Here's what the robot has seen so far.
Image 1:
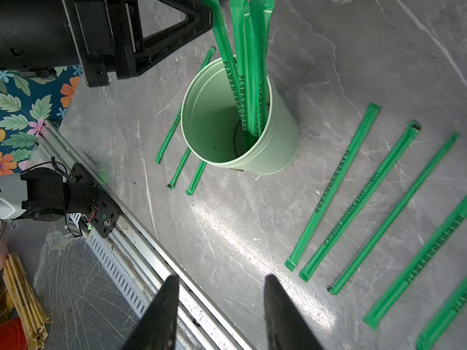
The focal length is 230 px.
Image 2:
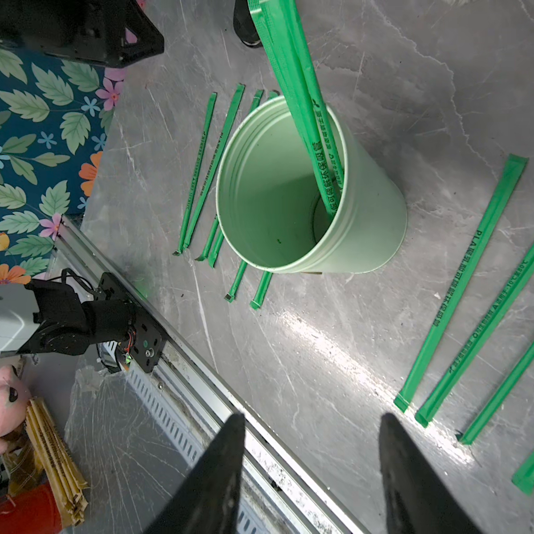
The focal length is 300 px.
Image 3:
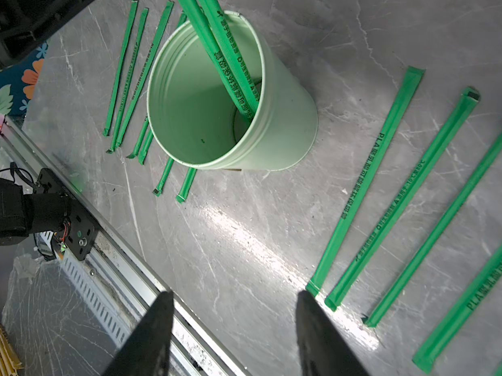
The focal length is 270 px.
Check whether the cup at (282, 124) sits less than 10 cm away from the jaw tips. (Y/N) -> N
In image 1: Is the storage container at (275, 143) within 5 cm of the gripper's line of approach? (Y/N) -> N
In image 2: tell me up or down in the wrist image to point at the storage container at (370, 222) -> up
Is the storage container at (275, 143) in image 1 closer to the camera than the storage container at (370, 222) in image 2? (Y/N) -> N
